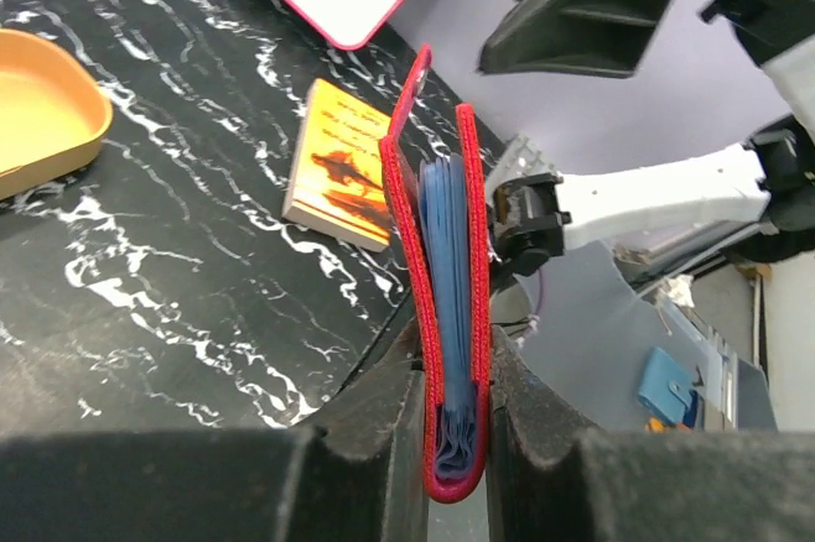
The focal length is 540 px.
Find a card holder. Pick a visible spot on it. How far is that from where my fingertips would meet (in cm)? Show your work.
Where the fingertips would meet: at (457, 321), depth: about 14.9 cm
Card holder: at (437, 203), depth: about 10.9 cm
Forward = object depth - fingertip depth = 10.9 - 14.9 = -4.0 cm
Right of the fingertips: about -0.3 cm
Down from the fingertips: about -2.9 cm
Total distance = sqrt(forward^2 + right^2 + down^2) = sqrt((-4.0)^2 + (-0.3)^2 + (-2.9)^2) = 4.9 cm
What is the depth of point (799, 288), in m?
3.137
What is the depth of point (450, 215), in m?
0.110
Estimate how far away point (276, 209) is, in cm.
50.8
